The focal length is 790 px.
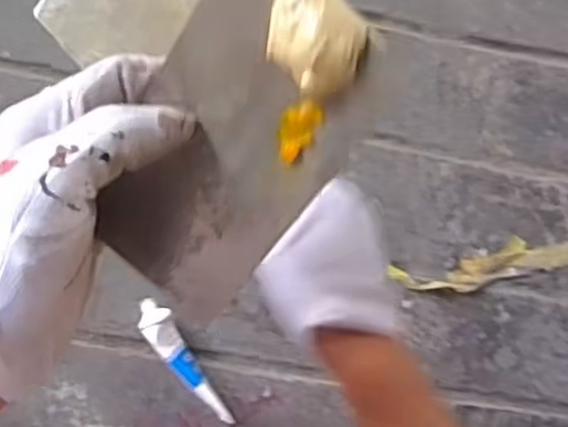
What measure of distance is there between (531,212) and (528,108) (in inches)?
4.28

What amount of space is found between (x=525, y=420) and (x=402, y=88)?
368mm

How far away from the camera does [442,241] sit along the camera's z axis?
0.85m

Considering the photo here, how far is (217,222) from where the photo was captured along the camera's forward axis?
1.015ft

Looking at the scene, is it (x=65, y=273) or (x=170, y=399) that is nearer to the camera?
(x=65, y=273)

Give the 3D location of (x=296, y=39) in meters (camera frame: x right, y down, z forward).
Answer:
(0.003, -0.056, 0.267)

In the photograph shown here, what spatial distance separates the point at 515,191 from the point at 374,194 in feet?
0.51

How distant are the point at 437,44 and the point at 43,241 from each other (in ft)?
2.25

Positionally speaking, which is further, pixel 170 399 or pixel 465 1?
pixel 465 1

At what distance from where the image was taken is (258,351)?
0.78 m

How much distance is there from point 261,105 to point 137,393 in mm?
518

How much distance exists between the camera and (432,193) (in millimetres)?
855

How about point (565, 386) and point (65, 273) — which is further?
point (565, 386)

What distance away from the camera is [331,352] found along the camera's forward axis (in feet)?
1.45

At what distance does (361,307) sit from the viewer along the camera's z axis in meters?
0.45

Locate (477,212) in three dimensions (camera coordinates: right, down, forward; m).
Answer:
(0.194, 0.001, 0.865)

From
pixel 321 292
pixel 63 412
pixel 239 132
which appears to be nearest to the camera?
pixel 239 132

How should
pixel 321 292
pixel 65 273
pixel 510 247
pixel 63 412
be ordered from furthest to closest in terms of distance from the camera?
1. pixel 510 247
2. pixel 63 412
3. pixel 321 292
4. pixel 65 273

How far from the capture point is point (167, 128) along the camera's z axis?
281 millimetres

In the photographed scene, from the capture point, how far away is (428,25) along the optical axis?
872 mm

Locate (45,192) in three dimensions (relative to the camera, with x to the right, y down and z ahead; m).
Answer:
(-0.079, -0.007, 0.254)

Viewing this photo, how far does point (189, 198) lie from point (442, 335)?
0.58 meters

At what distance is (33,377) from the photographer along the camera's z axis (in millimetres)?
287
